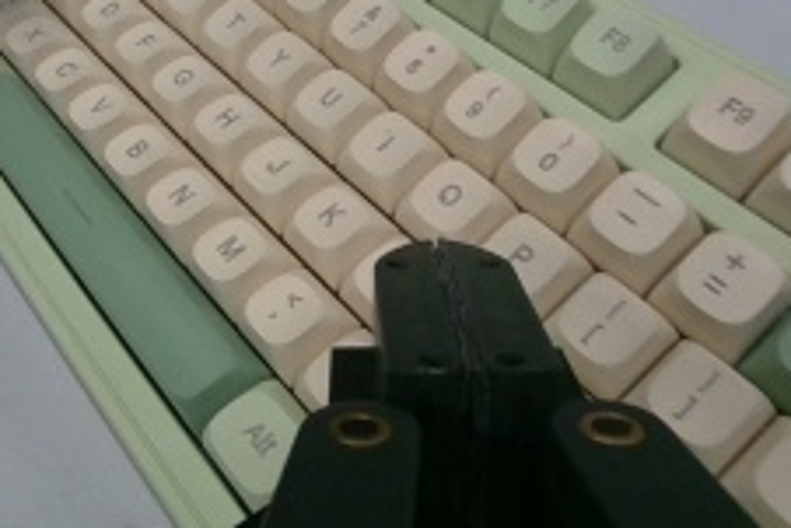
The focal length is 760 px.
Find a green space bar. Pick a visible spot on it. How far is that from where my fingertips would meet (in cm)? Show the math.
Where the fingertips would meet: at (429, 299), depth ≈ 11.2 cm
Green space bar: at (197, 358), depth ≈ 14.2 cm
Ahead = object depth - fingertip depth = 14.2 - 11.2 = 3.0 cm
Right of the fingertips ≈ -4.1 cm
Down from the fingertips ≈ 1.3 cm
Distance = √(ahead² + right² + down²) = √(3.0² + (-4.1)² + 1.3²) = 5.2 cm
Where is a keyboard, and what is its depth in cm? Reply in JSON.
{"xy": [264, 75], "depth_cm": 17.4}
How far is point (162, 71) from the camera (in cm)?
18.1
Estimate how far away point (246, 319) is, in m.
0.144
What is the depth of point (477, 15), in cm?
17.0
